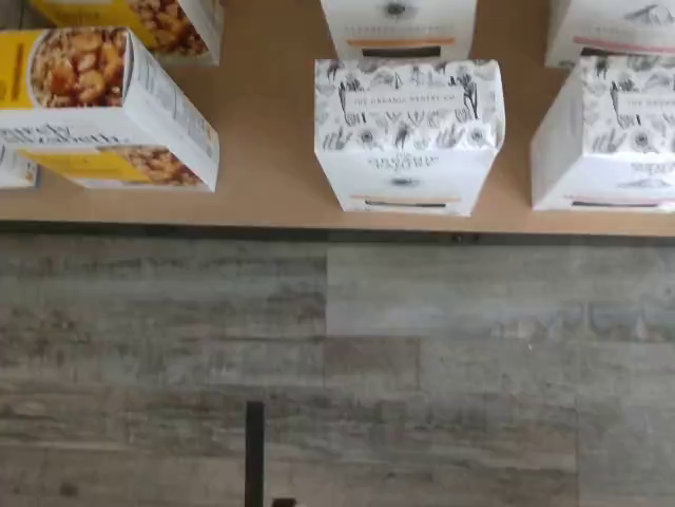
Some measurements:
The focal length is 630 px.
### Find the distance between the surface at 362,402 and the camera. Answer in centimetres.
Somewhere near 64.1 centimetres.

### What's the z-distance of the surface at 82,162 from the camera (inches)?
About 20.7 inches.

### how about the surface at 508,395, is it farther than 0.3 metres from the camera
Yes

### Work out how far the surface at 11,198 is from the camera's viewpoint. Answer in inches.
25.0 inches or so.

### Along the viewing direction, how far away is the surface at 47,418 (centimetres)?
67.5 centimetres.

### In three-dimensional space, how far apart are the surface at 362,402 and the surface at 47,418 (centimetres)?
About 33.3 centimetres.

